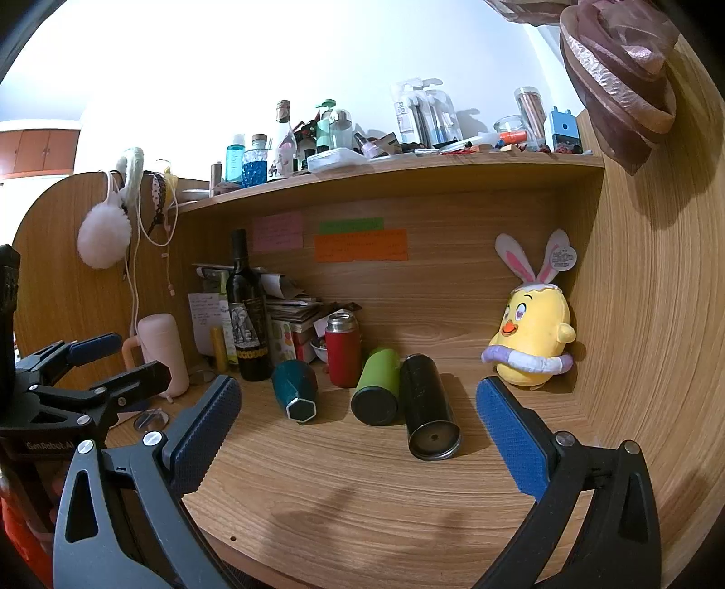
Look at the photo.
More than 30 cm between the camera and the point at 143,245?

yep

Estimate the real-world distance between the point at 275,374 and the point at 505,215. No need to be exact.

51 cm

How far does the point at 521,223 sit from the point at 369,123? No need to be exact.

39 cm

